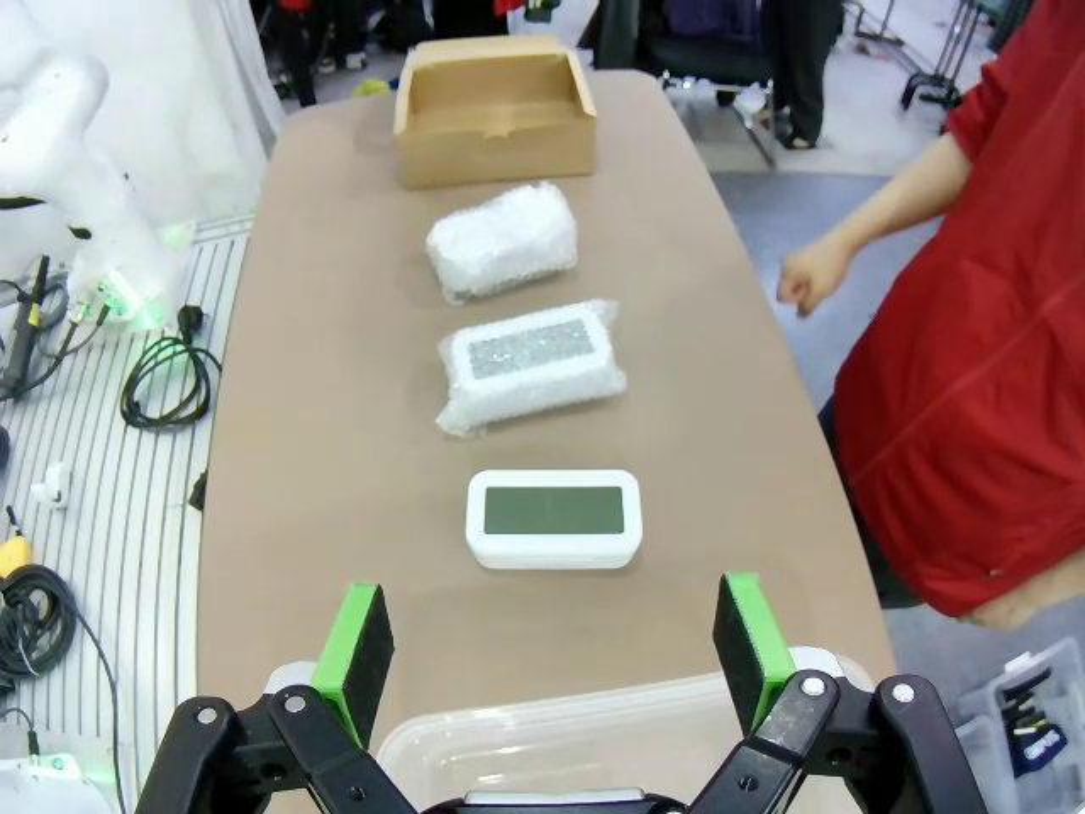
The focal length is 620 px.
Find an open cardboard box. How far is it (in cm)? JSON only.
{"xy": [494, 111], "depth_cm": 82.3}
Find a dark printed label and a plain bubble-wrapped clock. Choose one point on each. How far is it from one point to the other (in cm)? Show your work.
Dark printed label: pixel (528, 363), depth ~ 53.5 cm
Plain bubble-wrapped clock: pixel (504, 238), depth ~ 60.6 cm
Gap in the image plane ~ 13.8 cm
Depth gap = 60.6 - 53.5 = 7.1 cm
Straight-line distance = sqrt(gap in the image plane**2 + depth gap**2) = sqrt(13.8**2 + 7.1**2) = 15.5 cm
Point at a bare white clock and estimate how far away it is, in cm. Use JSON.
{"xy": [555, 518], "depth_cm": 47.3}
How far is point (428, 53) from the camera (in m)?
0.789
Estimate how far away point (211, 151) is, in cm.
84.2
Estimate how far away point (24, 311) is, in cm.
76.3
